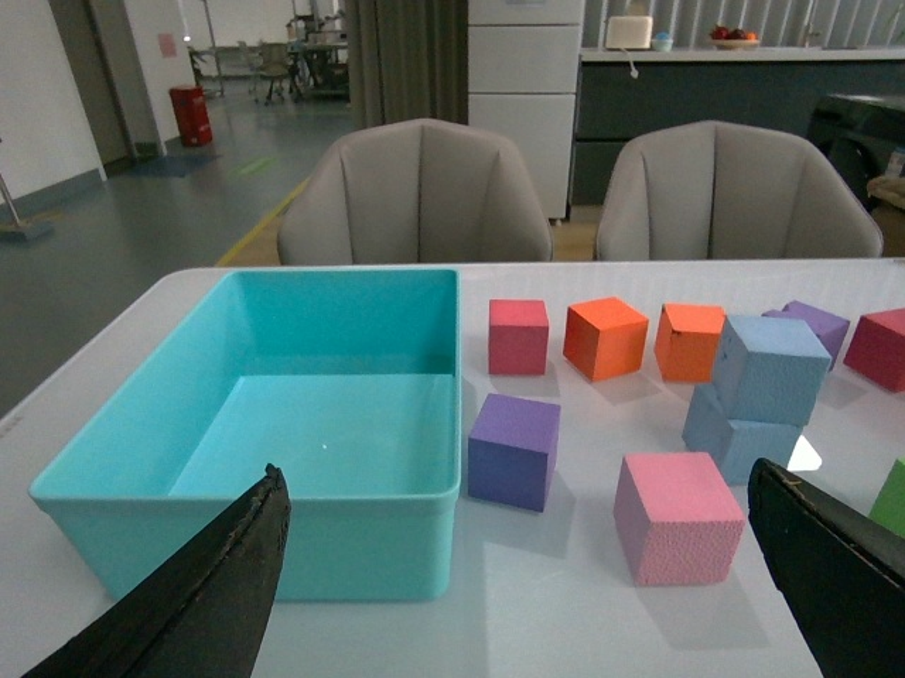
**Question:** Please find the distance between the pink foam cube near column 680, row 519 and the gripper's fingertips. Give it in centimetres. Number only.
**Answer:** 27.9

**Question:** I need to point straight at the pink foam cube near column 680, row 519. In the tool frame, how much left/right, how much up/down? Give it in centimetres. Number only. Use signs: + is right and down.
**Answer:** [12.8, 18.8]

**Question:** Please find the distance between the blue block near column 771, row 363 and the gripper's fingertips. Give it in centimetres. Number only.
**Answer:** 36.2

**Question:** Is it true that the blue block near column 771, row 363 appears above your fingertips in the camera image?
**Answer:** yes

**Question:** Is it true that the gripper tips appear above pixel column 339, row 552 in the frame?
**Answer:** yes

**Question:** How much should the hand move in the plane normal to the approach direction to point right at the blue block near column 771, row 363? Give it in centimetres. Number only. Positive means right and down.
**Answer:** [21.5, 13.7]

